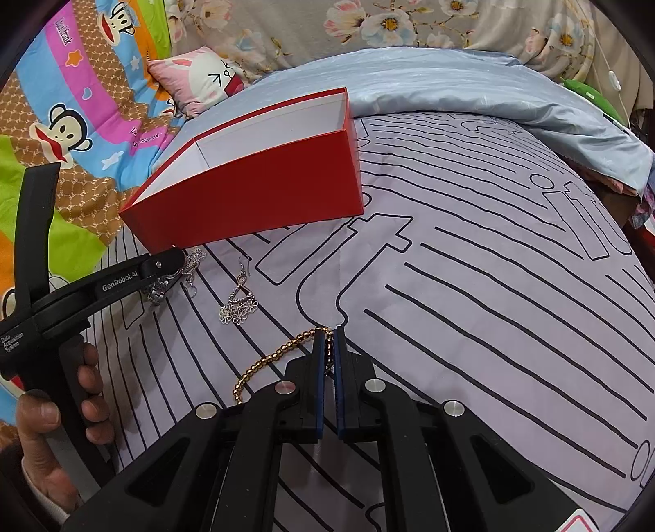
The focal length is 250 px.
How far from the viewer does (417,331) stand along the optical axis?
0.387 feet

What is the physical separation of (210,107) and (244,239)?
2.919ft

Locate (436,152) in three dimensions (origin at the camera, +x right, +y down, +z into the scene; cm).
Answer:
(10.6, -12.2, 21.4)

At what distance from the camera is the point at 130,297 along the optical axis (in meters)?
0.199

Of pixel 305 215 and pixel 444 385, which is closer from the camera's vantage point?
pixel 444 385

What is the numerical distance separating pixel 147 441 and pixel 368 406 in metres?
0.151

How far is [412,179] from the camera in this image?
0.194 m

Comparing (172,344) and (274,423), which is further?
(172,344)

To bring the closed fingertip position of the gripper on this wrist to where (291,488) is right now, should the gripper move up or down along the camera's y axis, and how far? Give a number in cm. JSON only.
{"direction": "down", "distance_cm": 6.0}

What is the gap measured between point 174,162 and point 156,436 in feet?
1.000

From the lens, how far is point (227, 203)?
174 millimetres

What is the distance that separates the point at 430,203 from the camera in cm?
17.1

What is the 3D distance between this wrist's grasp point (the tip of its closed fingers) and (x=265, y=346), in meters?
0.037

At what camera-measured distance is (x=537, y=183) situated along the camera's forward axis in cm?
15.6

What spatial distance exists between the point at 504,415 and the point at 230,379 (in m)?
0.141

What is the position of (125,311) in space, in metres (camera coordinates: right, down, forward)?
(-0.201, 0.036, 0.189)

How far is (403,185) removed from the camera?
19.1cm

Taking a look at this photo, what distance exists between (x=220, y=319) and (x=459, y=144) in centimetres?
27.7

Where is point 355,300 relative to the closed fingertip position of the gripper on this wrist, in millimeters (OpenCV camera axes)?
(13, -22, 10)

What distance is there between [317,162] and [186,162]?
0.245 m

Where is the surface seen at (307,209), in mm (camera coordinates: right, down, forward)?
(-16, -47, 179)

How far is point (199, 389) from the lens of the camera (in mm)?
126

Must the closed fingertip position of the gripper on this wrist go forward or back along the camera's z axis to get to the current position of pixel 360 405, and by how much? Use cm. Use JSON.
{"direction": "back", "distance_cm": 5.6}

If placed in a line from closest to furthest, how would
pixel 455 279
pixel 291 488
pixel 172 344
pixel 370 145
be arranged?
pixel 291 488
pixel 455 279
pixel 172 344
pixel 370 145

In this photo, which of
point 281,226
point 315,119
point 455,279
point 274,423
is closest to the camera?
point 274,423

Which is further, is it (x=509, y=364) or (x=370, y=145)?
(x=370, y=145)

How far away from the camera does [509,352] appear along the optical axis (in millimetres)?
95
